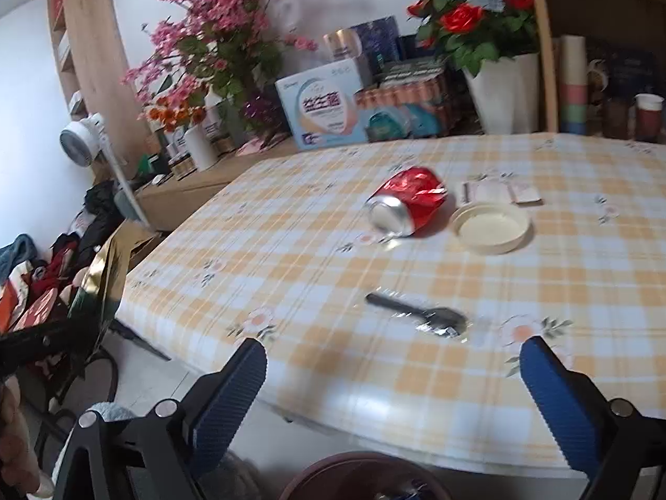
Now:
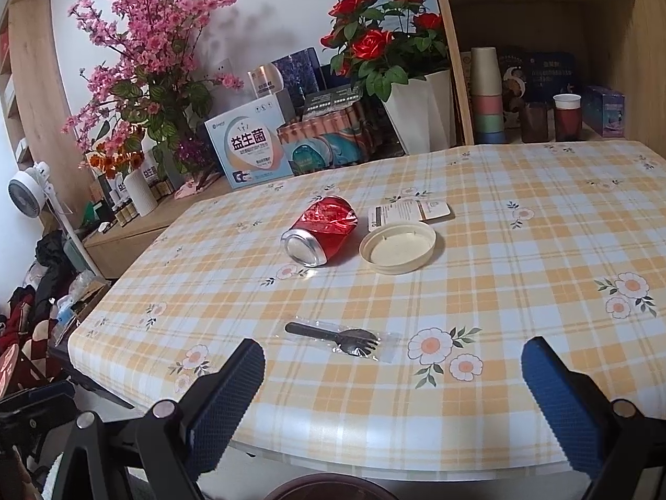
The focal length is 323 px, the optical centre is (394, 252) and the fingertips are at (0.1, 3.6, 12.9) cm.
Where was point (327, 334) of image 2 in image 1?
[413, 309]
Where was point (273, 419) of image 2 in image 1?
[347, 395]
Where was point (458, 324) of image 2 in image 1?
[550, 314]
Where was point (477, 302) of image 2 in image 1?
[568, 294]
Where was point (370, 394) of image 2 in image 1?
[458, 378]
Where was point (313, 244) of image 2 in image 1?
[402, 212]
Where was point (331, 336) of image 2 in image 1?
[417, 311]
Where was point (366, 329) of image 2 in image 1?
[456, 309]
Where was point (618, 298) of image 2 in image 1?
out of view
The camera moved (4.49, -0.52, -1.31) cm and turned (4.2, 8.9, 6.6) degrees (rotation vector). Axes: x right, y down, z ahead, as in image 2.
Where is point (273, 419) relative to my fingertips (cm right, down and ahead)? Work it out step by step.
In image 1: (347, 395)
Lens distortion: too large to triangulate
Depth ≈ 23.9 cm
Right of the camera ≈ -10.6 cm
Down from the camera ≈ 14.4 cm
From the fingertips = (right, down, depth) − fingertips = (-10.6, 14.4, 23.9) − (0.1, 3.6, 12.9) = (-10.7, 10.8, 11.0) cm
Would closing now pinch that exact spot? no
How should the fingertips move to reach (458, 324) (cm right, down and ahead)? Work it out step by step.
In image 1: (550, 314)
Lens distortion: too large to triangulate
Depth ≈ 28.5 cm
Right of the camera ≈ 5.8 cm
Down from the camera ≈ 6.5 cm
From the fingertips = (right, down, depth) − fingertips = (5.8, 6.5, 28.5) − (0.1, 3.6, 12.9) = (5.7, 2.9, 15.6) cm
Would closing now pinch that exact spot? no
